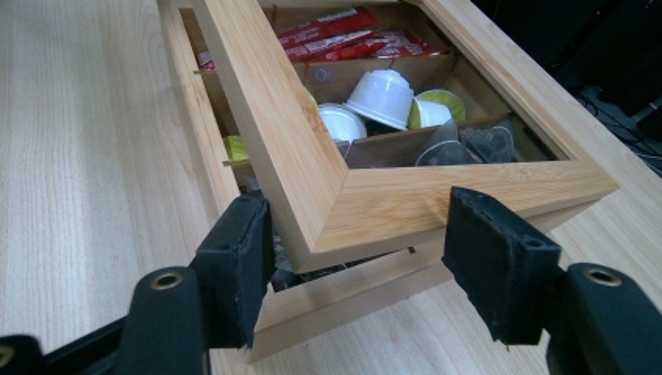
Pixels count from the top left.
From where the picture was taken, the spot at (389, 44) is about 29.5 cm away.
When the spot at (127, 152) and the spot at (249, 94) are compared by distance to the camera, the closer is the spot at (249, 94).
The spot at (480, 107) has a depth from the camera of 26.8 cm.
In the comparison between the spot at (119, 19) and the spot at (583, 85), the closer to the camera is the spot at (119, 19).
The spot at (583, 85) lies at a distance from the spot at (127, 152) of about 211.6 cm.
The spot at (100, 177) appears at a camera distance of 22.4 cm.
